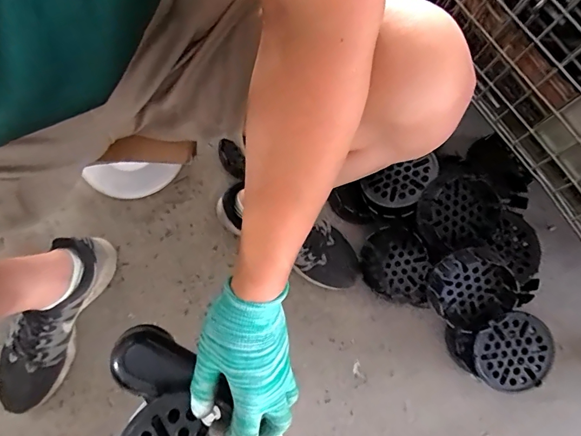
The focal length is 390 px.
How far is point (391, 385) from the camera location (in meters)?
0.695

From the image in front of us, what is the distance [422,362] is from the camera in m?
0.709

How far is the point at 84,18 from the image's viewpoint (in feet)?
0.838

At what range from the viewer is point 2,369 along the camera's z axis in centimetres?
61.4

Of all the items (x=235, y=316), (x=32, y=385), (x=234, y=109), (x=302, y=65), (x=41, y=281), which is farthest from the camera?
(x=32, y=385)

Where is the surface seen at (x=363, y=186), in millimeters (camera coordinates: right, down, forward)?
(132, -58, 720)

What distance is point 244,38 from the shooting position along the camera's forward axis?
350mm

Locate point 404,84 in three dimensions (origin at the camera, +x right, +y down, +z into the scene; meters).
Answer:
(0.085, -0.100, 0.292)

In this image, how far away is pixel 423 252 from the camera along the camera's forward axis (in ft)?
2.213

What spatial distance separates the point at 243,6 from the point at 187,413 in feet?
1.274

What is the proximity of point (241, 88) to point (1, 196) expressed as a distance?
27.5cm

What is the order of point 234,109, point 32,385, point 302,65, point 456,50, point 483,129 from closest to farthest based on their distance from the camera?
point 302,65, point 456,50, point 234,109, point 32,385, point 483,129

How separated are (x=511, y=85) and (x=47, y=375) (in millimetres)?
908

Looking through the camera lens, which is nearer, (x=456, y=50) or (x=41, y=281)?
(x=456, y=50)

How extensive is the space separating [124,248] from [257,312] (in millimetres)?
465

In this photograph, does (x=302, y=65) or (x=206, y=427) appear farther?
(x=206, y=427)

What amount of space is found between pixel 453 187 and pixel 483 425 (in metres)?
0.405

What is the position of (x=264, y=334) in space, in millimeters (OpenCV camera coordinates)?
(-25, 107, 367)

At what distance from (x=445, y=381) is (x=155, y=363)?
506 millimetres

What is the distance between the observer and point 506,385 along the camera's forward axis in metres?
0.673

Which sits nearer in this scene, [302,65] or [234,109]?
[302,65]

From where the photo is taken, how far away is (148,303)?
2.316 ft

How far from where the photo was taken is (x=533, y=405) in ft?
2.333
